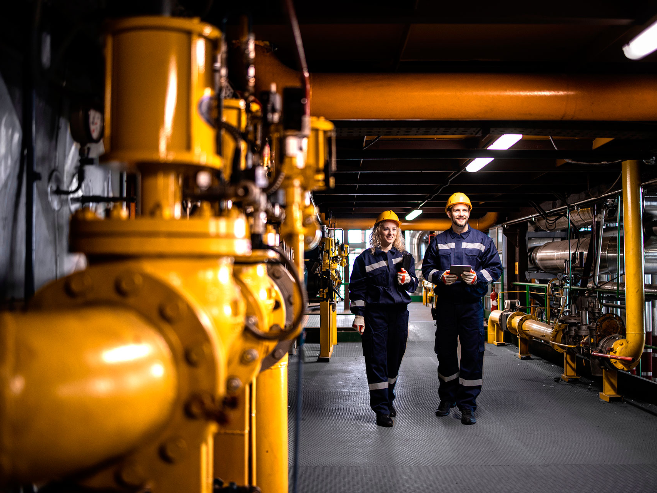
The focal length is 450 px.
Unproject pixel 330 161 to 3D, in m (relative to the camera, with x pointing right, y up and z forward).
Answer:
(0.01, 0.32, 1.67)

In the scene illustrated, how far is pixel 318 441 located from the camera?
304cm

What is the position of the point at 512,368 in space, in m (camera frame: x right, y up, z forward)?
(2.18, -1.44, 5.30)

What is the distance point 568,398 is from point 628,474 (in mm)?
1645

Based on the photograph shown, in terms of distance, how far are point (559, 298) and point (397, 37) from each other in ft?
13.6

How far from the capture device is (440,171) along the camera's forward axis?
4.91 meters

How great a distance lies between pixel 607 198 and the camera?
4853 millimetres

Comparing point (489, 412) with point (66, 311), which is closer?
point (66, 311)

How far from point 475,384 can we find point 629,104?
2156 millimetres

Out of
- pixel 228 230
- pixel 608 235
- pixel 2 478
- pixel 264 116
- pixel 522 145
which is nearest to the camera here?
pixel 2 478

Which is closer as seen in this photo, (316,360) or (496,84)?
(496,84)

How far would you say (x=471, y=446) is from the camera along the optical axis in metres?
2.93

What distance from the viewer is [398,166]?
4928 mm

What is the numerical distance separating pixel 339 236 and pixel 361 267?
11.2 metres

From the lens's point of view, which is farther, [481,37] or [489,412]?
[489,412]

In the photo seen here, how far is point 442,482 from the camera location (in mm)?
2436

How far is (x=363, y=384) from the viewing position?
15.0 ft

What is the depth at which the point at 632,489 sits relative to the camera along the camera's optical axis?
2343mm

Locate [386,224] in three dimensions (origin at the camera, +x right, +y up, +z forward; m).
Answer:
(0.47, 0.18, 3.65)

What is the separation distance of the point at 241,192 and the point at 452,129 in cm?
238

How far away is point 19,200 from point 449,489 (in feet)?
7.60

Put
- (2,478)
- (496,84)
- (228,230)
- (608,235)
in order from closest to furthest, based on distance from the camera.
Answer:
1. (2,478)
2. (228,230)
3. (496,84)
4. (608,235)

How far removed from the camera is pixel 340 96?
2.42m
